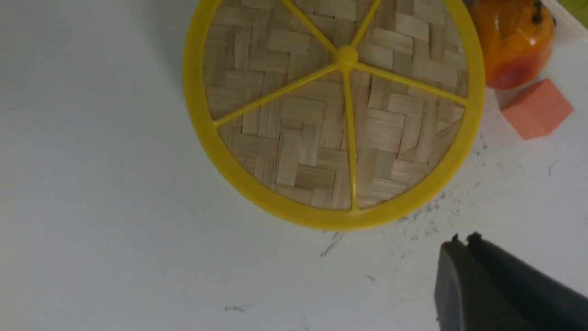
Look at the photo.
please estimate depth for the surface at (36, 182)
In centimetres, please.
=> 36.4
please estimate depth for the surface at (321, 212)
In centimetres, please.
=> 29.6
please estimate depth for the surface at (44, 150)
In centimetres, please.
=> 36.7
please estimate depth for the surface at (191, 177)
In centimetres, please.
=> 37.3
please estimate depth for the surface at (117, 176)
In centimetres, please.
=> 36.9
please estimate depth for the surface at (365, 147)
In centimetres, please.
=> 29.7
